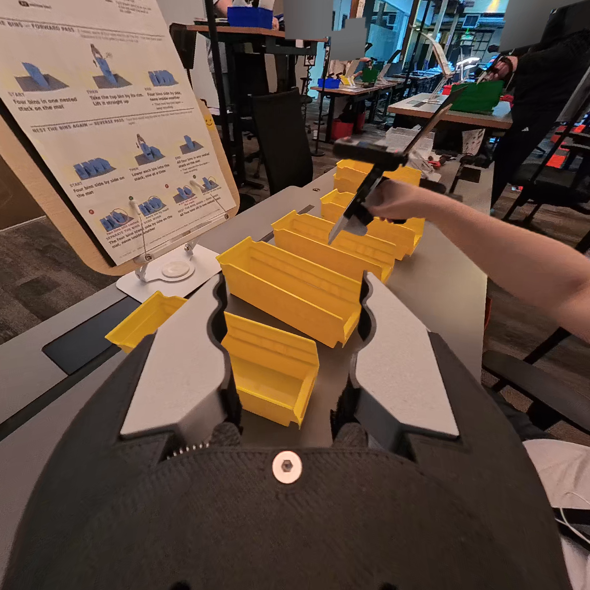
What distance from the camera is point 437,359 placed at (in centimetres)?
7.8

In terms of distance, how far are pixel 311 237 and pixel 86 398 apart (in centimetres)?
56.7

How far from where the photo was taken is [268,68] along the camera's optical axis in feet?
12.152

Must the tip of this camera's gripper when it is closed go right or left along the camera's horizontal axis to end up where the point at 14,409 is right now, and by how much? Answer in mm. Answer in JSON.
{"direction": "left", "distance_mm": 416}

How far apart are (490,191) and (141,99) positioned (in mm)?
1472

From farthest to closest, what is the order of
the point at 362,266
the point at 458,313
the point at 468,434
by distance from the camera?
1. the point at 458,313
2. the point at 362,266
3. the point at 468,434

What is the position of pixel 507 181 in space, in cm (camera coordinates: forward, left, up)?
(182.5, -156.5, 83.9)

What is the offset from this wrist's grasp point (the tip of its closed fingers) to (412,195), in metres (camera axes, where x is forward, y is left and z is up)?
(0.276, -0.203, 0.157)

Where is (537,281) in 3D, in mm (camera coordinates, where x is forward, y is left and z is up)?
(381, -374, 22)

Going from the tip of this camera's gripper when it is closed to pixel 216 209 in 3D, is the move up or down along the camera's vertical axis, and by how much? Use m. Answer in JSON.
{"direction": "up", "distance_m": 0.170}

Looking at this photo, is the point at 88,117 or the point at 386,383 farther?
the point at 88,117

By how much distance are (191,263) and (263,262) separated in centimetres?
19.7

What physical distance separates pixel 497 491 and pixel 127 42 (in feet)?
2.002

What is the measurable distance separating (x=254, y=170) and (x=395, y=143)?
211.6 centimetres

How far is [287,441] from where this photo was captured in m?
0.358

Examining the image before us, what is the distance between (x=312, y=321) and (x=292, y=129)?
1152 millimetres

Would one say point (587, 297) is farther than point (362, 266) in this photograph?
No

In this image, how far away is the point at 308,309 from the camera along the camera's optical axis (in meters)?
0.429

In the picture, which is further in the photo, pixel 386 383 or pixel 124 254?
pixel 124 254

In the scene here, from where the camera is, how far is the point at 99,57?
0.351 metres

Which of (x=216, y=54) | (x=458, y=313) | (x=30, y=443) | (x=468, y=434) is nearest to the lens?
(x=468, y=434)

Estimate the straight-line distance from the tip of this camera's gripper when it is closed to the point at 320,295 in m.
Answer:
0.376

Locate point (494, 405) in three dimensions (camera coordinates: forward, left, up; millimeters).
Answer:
(65, -53, -29)

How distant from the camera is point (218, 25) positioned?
6.249 ft

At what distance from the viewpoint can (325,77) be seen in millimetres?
3579

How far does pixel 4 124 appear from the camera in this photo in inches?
11.43

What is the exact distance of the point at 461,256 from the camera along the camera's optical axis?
28.95 inches
